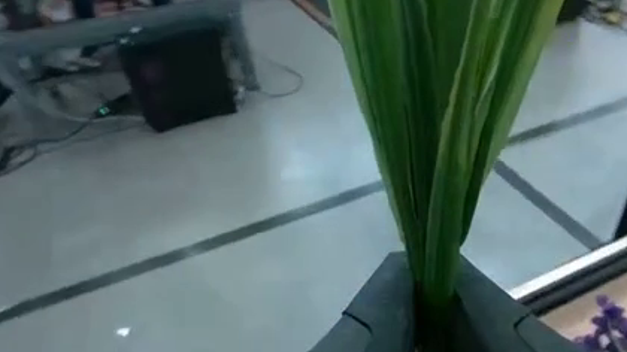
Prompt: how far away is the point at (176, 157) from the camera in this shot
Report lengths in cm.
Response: 256.1 cm

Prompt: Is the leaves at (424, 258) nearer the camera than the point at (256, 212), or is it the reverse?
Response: the leaves at (424, 258)

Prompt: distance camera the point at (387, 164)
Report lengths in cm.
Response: 9.3 cm

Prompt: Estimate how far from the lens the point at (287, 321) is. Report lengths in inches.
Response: 63.1 in

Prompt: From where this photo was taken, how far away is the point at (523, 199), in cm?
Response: 190.8 cm

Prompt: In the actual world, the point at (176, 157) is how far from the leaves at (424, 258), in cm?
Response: 256.9 cm

